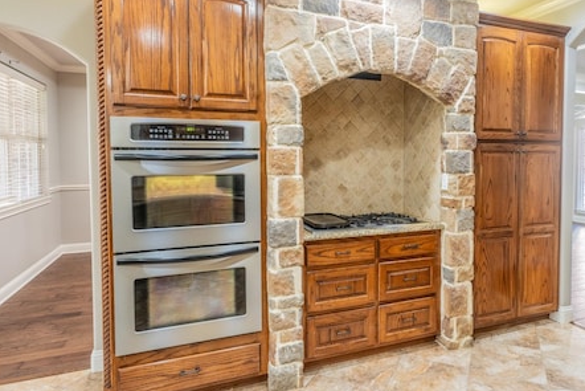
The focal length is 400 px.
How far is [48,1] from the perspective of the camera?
2665 millimetres

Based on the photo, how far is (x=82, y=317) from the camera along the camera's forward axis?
398 cm

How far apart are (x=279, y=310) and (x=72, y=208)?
5.15 metres

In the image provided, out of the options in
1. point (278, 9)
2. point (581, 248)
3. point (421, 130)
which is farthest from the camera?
point (581, 248)

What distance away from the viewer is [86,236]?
6.57 m

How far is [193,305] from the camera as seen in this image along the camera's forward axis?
248 centimetres

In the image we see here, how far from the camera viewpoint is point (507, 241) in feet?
10.1

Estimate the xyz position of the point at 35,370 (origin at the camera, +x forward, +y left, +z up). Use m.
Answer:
(3.04, 1.74, -1.19)

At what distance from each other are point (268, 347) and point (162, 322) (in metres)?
0.66

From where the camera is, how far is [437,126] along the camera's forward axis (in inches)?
116

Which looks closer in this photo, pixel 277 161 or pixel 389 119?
pixel 277 161

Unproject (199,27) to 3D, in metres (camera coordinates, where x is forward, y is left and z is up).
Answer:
(2.31, 0.52, 0.96)

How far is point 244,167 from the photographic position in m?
2.43

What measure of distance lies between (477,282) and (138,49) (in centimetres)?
285

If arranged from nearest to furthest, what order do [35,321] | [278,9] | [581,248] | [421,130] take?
[278,9], [421,130], [35,321], [581,248]

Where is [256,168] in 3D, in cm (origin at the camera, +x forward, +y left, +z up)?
(245, 21, 16)

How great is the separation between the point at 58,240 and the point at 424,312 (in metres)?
5.56

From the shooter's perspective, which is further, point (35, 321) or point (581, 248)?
point (581, 248)

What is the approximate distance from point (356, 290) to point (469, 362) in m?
0.95

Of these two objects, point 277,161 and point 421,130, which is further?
point 421,130

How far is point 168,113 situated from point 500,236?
102 inches

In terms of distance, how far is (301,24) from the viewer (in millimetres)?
2407

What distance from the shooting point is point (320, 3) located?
7.99ft
